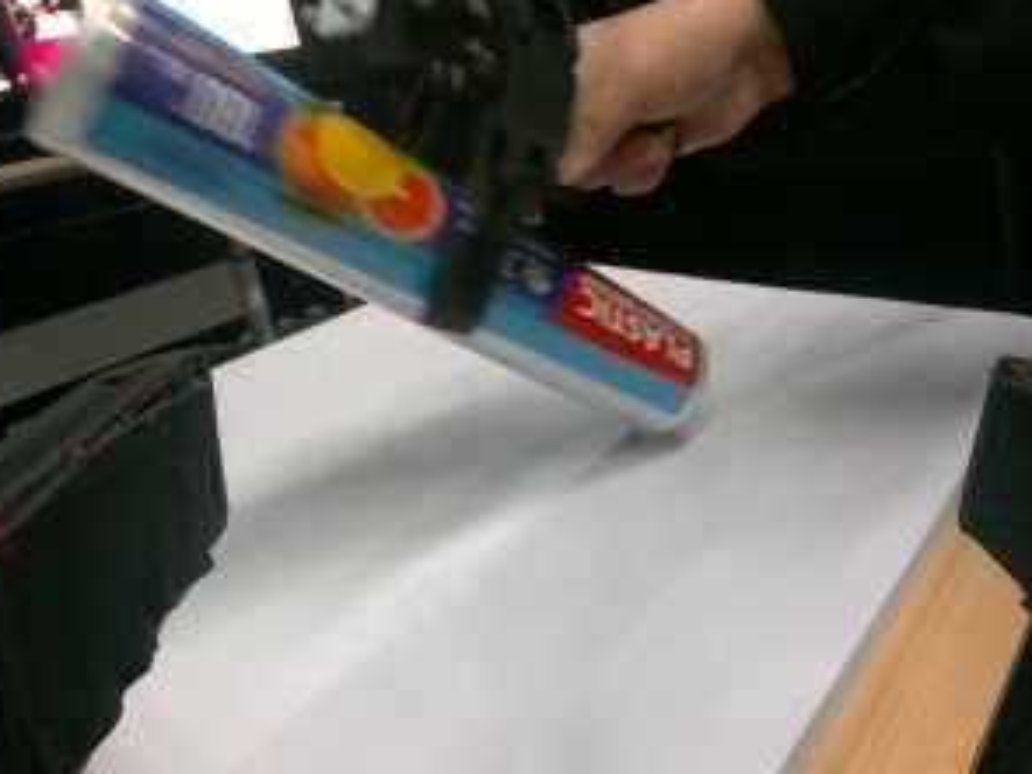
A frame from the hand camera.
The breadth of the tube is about 0.058 metres.
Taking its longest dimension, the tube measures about 0.300 metres.
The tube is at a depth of 0.265 metres.
